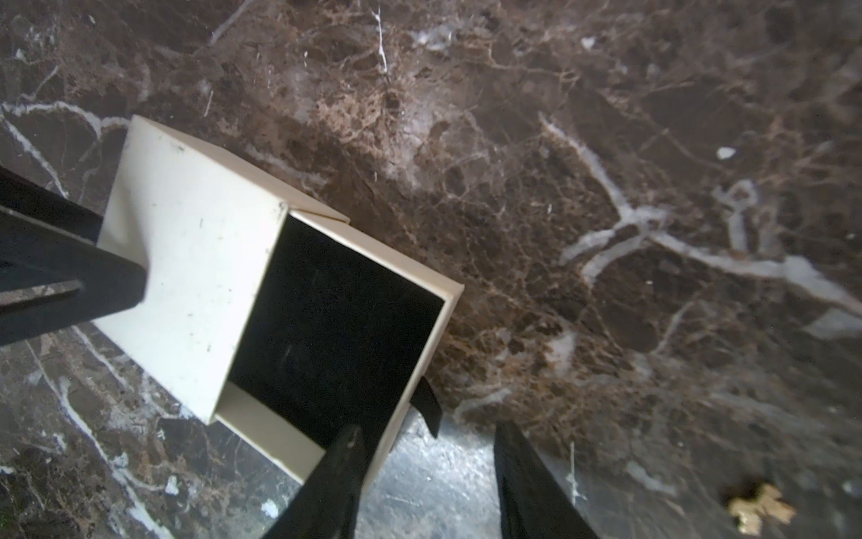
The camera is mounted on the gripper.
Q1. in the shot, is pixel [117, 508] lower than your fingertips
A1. yes

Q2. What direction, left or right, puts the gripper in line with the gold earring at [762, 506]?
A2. right

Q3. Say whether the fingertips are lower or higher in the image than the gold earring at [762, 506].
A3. higher

